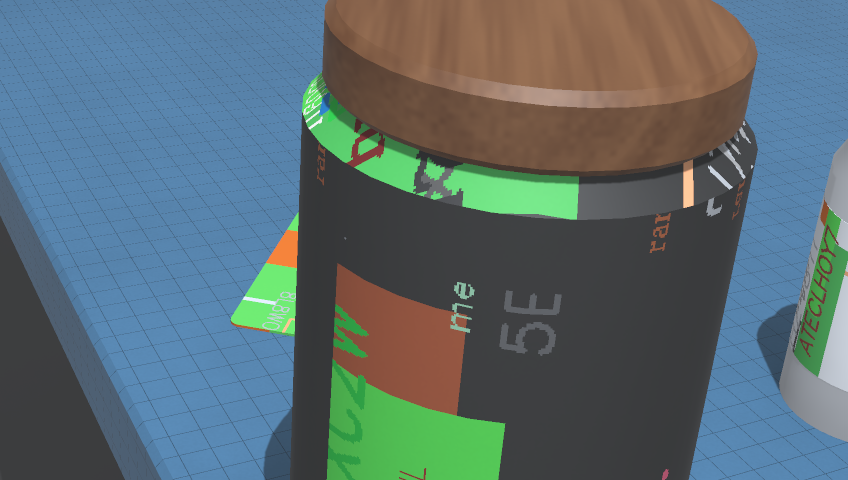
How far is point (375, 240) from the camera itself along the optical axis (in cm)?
22.9

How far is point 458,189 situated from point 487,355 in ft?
0.099

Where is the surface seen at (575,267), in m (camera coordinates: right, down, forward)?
(0.025, 0.004, 0.220)

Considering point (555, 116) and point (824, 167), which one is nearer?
point (555, 116)

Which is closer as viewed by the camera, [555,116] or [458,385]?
[555,116]

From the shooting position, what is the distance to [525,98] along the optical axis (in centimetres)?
21.0

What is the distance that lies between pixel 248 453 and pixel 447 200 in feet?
0.467

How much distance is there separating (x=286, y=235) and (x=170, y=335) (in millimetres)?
68

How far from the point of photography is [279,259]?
424 mm

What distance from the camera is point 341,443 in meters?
0.254

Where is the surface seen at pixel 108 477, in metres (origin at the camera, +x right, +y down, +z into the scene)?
(-0.183, 0.138, 0.781)

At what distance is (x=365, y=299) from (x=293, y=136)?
28.1cm

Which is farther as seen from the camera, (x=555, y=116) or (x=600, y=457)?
(x=600, y=457)

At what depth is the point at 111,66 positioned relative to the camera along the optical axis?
55.7 centimetres

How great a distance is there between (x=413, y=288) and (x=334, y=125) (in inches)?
1.27

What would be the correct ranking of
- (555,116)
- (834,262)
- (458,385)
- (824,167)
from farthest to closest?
(824,167) → (834,262) → (458,385) → (555,116)

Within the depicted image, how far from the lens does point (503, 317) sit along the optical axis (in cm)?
22.5

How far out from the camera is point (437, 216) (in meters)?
0.220

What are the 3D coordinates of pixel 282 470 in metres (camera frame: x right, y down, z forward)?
(-0.035, 0.057, 0.333)

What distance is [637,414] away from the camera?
24.1 cm

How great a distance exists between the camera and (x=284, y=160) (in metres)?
0.490

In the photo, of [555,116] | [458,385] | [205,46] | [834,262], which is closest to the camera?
[555,116]
